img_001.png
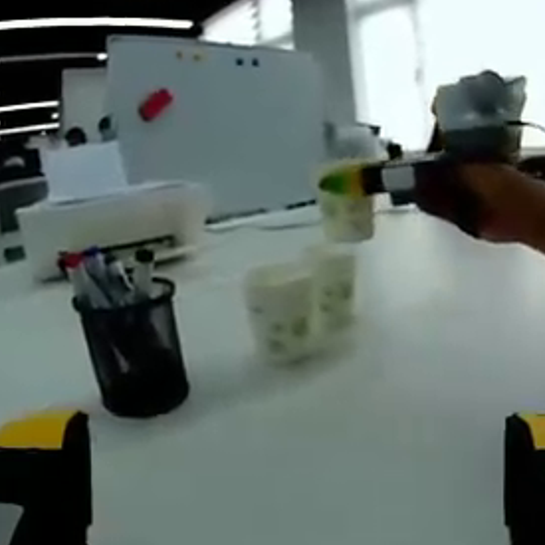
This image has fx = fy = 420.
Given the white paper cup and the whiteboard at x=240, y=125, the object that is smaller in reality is the white paper cup.
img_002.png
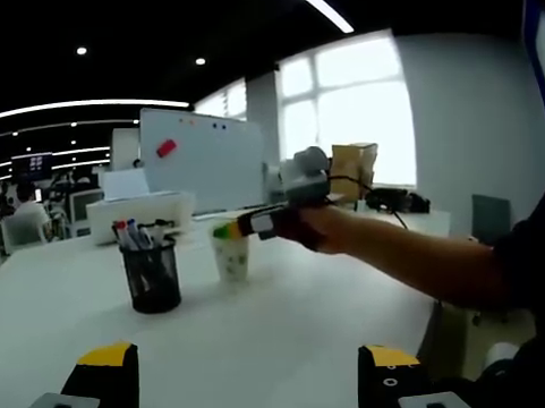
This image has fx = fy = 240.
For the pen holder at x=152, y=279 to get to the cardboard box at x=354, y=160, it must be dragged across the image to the right.
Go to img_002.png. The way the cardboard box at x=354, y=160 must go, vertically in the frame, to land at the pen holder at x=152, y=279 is down.
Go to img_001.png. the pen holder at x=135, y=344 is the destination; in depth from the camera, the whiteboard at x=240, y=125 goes closer
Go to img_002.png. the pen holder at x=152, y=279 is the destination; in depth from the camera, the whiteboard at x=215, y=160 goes closer
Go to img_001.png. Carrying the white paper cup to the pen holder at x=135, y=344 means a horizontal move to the left in the frame.
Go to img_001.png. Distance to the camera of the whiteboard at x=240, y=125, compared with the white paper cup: farther.
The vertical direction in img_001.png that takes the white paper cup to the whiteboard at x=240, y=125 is up.
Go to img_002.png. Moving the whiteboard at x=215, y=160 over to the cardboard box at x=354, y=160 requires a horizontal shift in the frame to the right.
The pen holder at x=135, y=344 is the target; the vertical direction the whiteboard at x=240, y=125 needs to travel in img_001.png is down.
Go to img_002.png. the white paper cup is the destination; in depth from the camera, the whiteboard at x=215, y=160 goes closer
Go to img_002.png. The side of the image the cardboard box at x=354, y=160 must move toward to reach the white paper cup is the left.
